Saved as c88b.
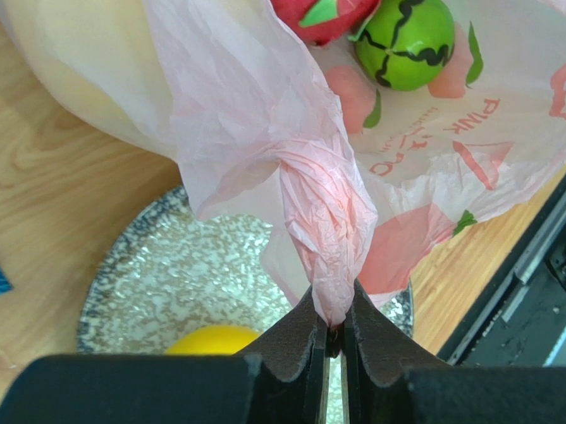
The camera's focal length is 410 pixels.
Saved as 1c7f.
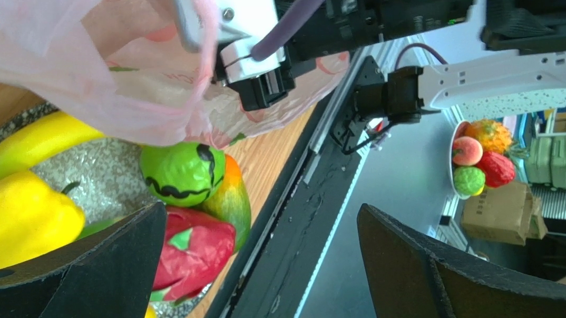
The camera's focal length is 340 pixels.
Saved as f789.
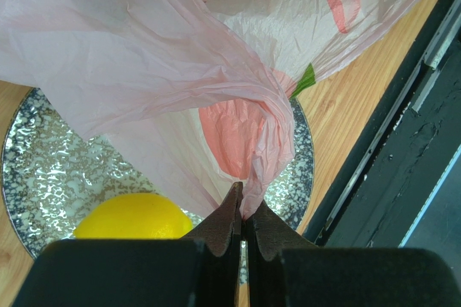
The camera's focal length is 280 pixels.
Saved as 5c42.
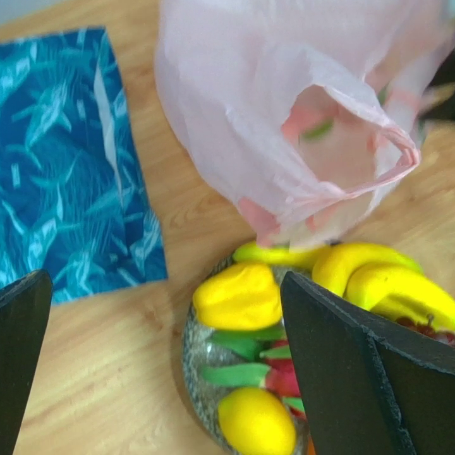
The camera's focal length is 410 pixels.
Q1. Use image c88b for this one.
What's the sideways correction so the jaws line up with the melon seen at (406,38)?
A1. right 0.051 m

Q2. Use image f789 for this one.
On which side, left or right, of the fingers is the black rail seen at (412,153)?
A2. right

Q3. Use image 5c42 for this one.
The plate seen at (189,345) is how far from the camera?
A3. 0.462 m

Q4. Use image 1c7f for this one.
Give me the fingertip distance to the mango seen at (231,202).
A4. 0.235 m

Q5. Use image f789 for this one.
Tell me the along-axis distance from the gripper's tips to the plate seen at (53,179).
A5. 0.051 m

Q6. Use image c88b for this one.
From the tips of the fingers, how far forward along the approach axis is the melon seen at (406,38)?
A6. 0.237 m

